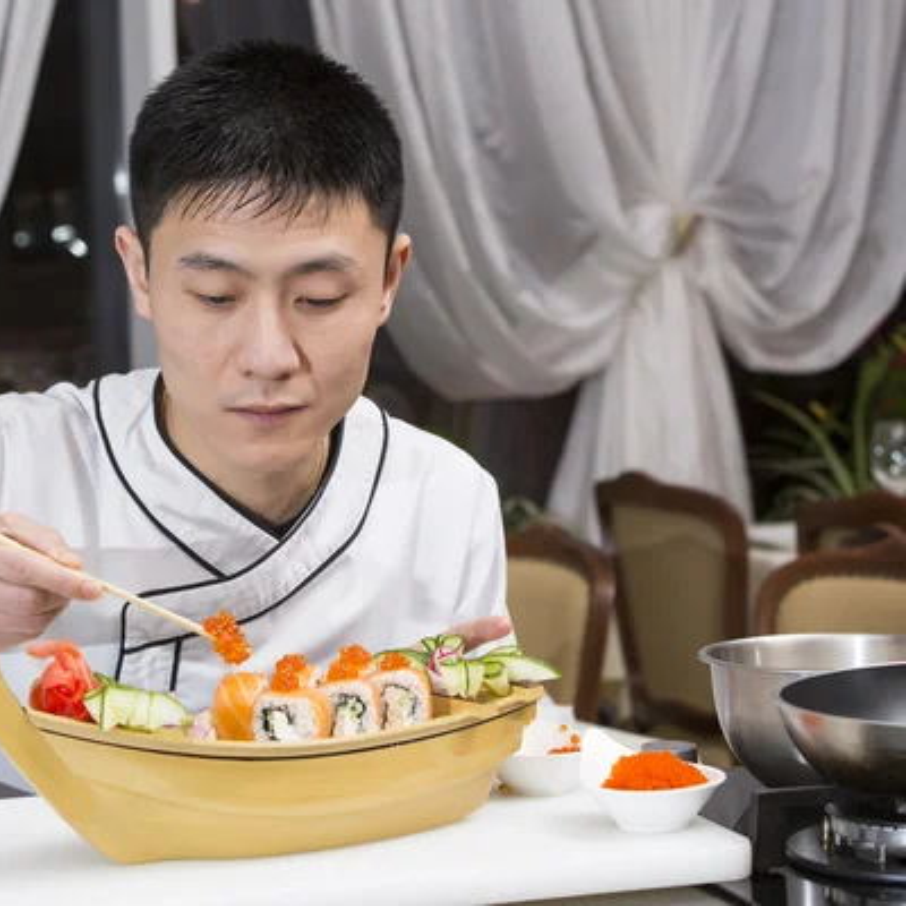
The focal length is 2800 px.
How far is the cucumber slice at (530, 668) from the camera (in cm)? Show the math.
Endpoints: (506, 673), (559, 673)
True size ≈ 2.6 cm
Apparent size = 559 − 506 = 53 px
Distance from the camera = focal length × true size ÷ apparent size = 2800 × 2.6 ÷ 53 = 137.4 cm
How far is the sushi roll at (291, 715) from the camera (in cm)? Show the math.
Endpoints: (252, 715), (330, 715)
True size ≈ 3.7 cm
Apparent size = 330 − 252 = 78 px
Distance from the camera = focal length × true size ÷ apparent size = 2800 × 3.7 ÷ 78 = 132.8 cm
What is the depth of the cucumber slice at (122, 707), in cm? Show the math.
Endpoints: (95, 716), (144, 716)
True size ≈ 2.2 cm
Apparent size = 144 − 95 = 49 px
Distance from the camera = focal length × true size ÷ apparent size = 2800 × 2.2 ÷ 49 = 125.7 cm
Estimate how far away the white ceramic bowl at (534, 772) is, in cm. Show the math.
Endpoints: (498, 775), (580, 775)
True size ≈ 4.1 cm
Apparent size = 580 − 498 = 82 px
Distance from the camera = focal length × true size ÷ apparent size = 2800 × 4.1 ÷ 82 = 140.0 cm
